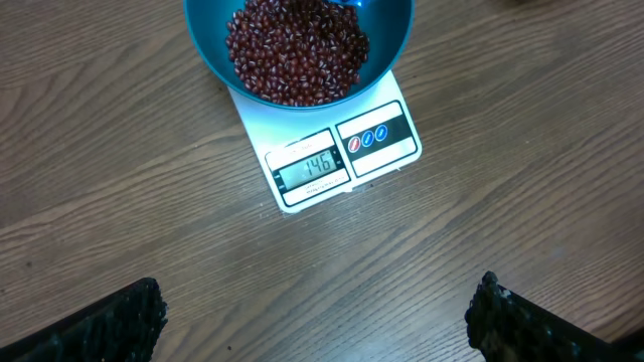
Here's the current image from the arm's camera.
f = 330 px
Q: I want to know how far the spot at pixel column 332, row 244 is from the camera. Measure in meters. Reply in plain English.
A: That's 0.330m.
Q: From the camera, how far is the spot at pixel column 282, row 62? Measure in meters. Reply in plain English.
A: Depth: 0.275m.
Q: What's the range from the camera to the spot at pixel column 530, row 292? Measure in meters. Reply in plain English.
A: Around 0.339m.
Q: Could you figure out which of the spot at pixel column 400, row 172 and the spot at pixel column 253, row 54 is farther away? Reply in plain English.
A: I think the spot at pixel column 400, row 172.
